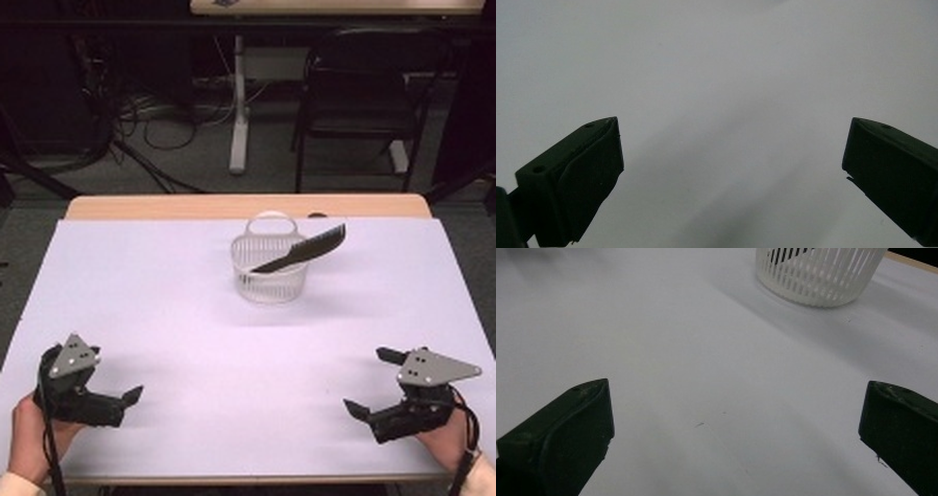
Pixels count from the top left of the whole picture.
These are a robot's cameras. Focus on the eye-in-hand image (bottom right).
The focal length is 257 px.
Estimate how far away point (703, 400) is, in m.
0.186
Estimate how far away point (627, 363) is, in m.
0.210
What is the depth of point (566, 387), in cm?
19.1
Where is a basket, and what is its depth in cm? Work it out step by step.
Location: (818, 263)
Edges: (756, 269), (875, 269)
Apparent span = 875 - 756 = 119 px
Physical span ≈ 12.0 cm
Depth = focal length · physical span / apparent span = 257 · 12.0 / 119 = 25.9 cm
